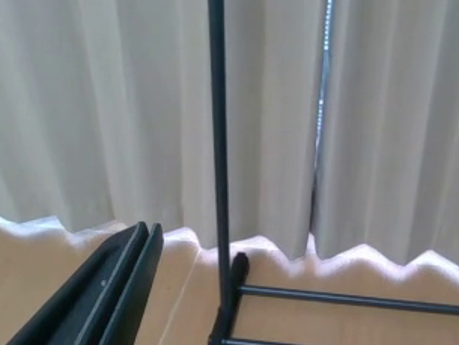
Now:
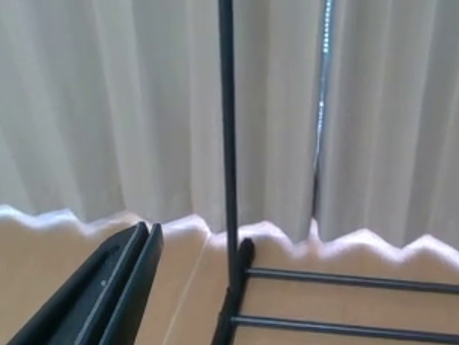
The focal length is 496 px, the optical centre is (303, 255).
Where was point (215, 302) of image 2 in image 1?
[206, 321]
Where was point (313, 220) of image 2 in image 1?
[311, 235]
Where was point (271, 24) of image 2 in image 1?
[268, 28]
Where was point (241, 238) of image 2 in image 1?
[234, 253]
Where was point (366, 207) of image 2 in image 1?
[367, 221]
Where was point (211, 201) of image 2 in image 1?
[202, 211]
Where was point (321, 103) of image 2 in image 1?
[320, 109]
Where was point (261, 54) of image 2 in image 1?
[256, 60]
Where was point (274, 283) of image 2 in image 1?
[269, 303]
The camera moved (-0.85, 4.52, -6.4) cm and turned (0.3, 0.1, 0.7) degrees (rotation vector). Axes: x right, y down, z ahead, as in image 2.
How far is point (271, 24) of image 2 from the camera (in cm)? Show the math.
In image 1: (268, 28)
Lens distortion: small
Without the rotation = (268, 28) rotated by (-0.3, -0.1, -0.7) degrees = (264, 32)
Disparity in y = 32 - 24 = 8 px, too small to triangulate
Depth by eye ≈ 103.2 cm
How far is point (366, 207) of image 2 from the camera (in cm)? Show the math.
In image 1: (367, 221)
Lens distortion: small
Without the rotation = (367, 221) rotated by (-0.3, -0.1, -0.7) degrees = (366, 223)
Disparity in y = 223 - 207 = 16 px
Pixels from centre = 223 - 255 = -32 px
Depth = (focal length × move down - pixels from centre × move ahead) / disparity = (496 × 4.52 - (-32) × (-6.4)) / 16 = (2241.92 - 204.8) / 16 = 2037.12 / 16 = 127.3 cm
